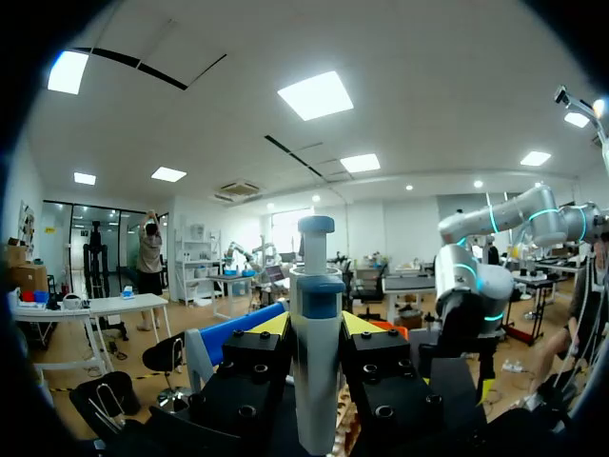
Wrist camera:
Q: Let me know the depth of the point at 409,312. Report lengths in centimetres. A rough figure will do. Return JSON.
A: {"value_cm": 229}
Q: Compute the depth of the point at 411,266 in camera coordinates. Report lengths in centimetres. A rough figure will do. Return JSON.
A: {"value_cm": 362}
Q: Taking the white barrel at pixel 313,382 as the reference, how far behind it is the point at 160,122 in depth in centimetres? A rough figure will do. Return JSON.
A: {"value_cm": 146}
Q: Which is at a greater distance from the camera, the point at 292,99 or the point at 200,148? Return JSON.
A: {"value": "point at 200,148"}
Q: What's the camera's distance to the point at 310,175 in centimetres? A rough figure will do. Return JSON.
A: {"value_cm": 387}
